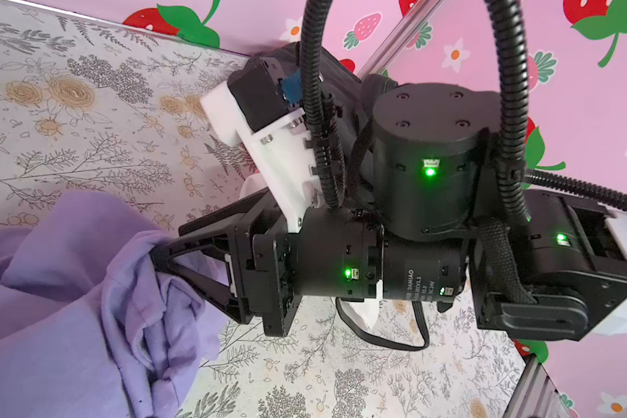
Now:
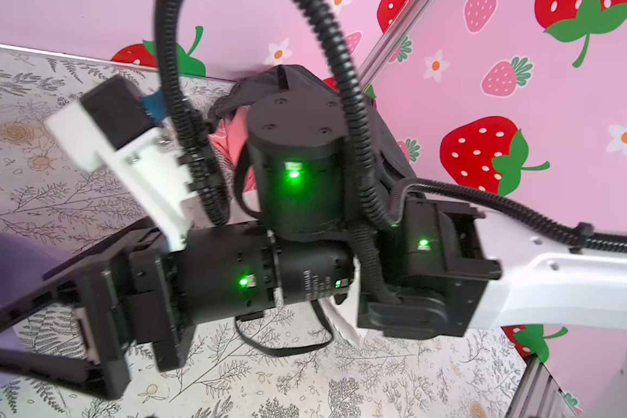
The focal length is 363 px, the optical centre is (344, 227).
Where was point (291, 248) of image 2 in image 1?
moved
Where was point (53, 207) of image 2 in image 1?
[61, 175]
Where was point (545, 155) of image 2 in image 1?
[562, 155]
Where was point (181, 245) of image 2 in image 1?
moved
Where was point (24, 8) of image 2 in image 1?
out of view
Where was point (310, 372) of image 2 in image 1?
[317, 361]
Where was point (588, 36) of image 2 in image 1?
[617, 35]
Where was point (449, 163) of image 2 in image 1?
hidden
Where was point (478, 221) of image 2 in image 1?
moved
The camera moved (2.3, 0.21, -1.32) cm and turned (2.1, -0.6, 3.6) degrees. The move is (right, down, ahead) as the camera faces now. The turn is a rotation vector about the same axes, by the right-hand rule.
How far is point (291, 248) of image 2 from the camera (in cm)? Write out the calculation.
Match in image 1: it moved, so can't triangulate
Depth ≈ 19.7 cm
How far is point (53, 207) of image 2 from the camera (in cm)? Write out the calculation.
Match in image 1: (61, 175)
Lens distortion: small
Without the rotation = (61, 175) rotated by (-2.1, 0.6, -3.6) degrees = (66, 206)
Disparity in x = 66 - 53 = 13 px
Pixels from centre = 66 - 344 = -278 px
Depth = (focal length * move right - pixels from centre * move ahead) / disparity = (363 * 2.3 - (-278) * (-1.32)) / 13 = (834.9 - 366.96) / 13 = 467.94 / 13 = 36.0 cm
